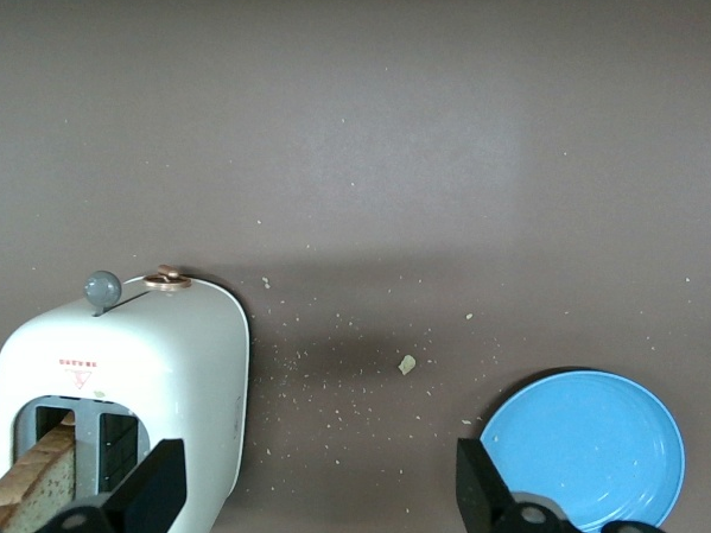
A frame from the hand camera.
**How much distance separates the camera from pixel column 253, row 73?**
41.1 centimetres

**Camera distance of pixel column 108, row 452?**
30.4 centimetres

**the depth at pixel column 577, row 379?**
43.4 centimetres

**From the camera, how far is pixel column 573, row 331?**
43.7 centimetres

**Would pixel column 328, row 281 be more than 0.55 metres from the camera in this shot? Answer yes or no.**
no

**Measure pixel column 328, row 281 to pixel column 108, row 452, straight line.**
22.2 centimetres

